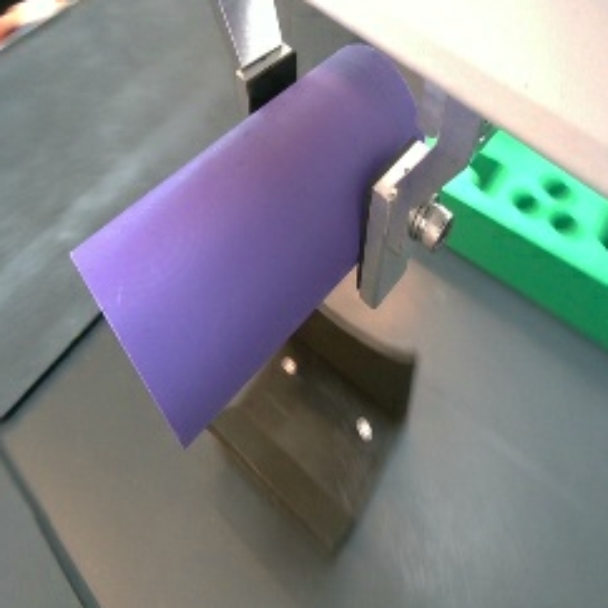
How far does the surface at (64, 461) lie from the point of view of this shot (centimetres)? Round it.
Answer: 33 centimetres
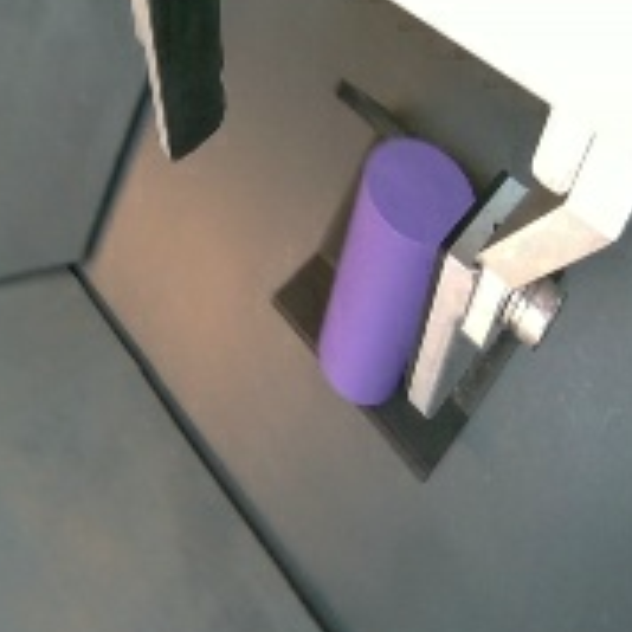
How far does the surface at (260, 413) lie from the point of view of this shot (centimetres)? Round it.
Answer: 39 centimetres
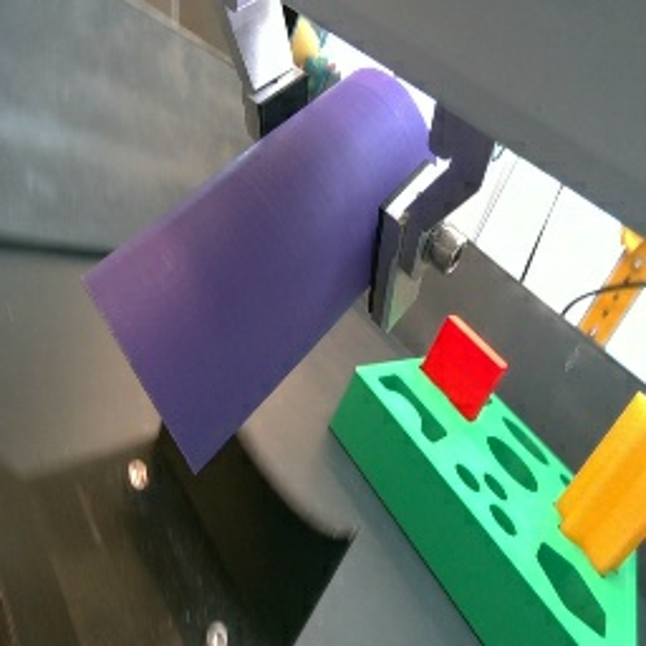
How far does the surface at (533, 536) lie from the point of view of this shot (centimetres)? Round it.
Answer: 29 centimetres
